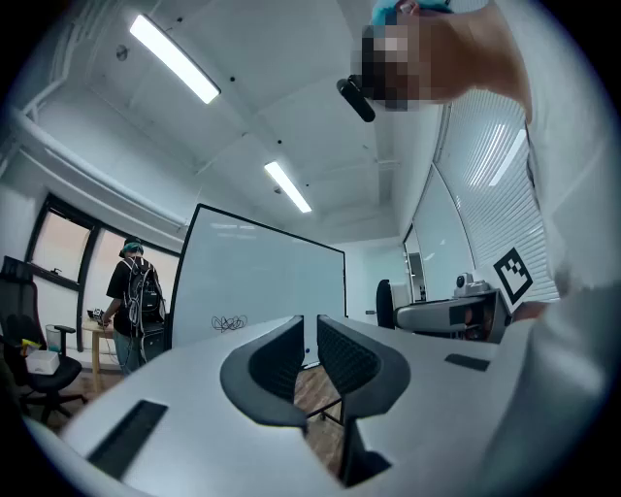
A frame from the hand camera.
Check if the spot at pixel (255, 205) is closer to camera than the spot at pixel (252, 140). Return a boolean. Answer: false
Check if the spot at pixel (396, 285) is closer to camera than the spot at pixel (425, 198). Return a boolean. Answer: true
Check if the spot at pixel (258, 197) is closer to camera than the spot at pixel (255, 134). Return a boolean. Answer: false
